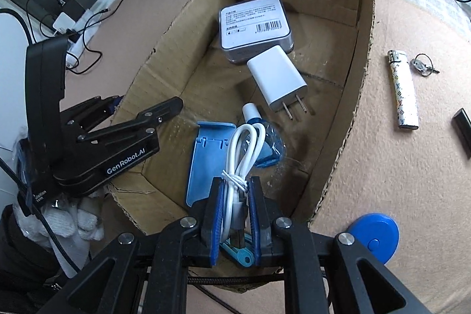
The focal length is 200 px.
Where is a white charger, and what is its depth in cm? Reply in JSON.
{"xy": [277, 78], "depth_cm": 15.6}
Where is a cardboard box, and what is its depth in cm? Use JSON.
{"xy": [350, 113], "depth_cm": 10.4}
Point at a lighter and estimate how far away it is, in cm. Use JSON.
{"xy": [403, 96], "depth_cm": 13.5}
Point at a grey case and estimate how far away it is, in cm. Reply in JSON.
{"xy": [256, 27], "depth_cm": 17.3}
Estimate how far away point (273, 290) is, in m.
0.137
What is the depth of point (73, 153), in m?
0.110
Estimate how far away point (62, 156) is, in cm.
10.0
